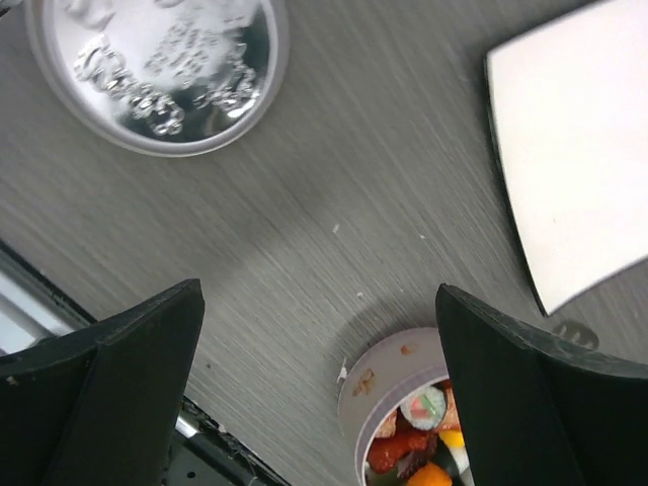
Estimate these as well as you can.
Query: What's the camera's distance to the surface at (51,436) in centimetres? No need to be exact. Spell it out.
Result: Seven centimetres
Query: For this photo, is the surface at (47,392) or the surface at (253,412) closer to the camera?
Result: The surface at (47,392)
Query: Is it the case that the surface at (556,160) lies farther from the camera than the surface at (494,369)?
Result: Yes
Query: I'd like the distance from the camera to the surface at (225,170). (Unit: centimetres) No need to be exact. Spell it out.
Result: Twenty-six centimetres
